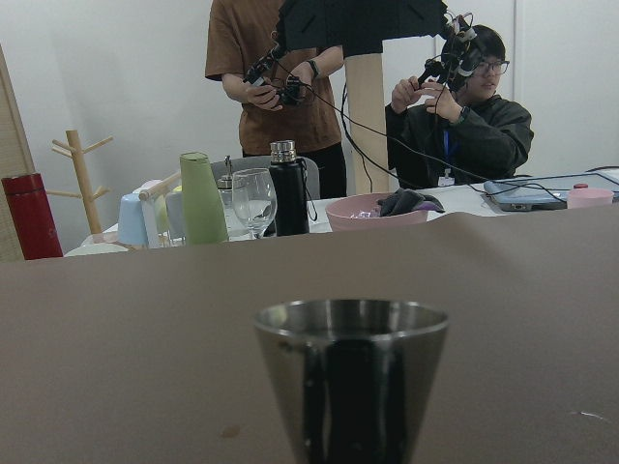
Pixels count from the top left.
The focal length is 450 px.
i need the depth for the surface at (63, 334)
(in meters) 0.454 m
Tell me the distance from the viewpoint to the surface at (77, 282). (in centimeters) 59.2 cm
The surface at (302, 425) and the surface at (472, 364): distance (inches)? 7.1 in
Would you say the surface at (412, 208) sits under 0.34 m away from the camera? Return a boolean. false
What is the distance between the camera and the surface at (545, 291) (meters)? 0.434 m
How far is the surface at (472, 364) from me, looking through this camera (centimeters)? 33.6 cm
